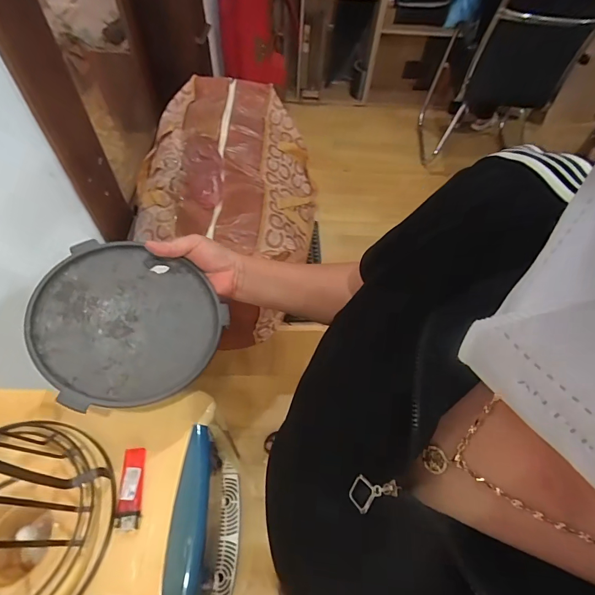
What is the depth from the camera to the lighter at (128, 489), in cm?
38.5
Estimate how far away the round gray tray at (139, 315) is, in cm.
39.8
